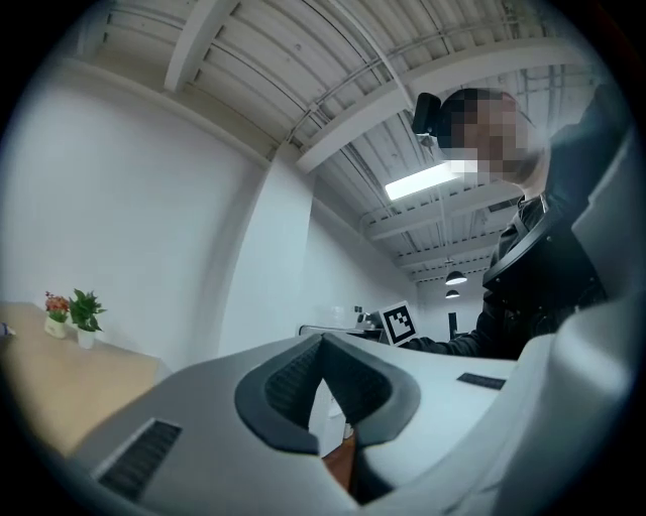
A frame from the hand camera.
Q1. Tell me the distance between the surface at (197, 307) and the surface at (339, 303). Use a full sentence.
A1. From the surface at (197, 307) to the surface at (339, 303) it is 1.88 meters.

Q2. The surface at (339, 303) — depth? Use a full sentence.
A2. The surface at (339, 303) lies at roughly 2.35 meters from the camera.

Q3. Give me the depth of the surface at (317, 234). Answer in a sentence.
A3. The camera's distance to the surface at (317, 234) comes out to 2.31 meters.

Q4. which is nearer, the surface at (341, 304) or the surface at (372, 288)
Use a full sentence.
A4. In the comparison between the surface at (341, 304) and the surface at (372, 288), the closer to the camera is the surface at (341, 304).

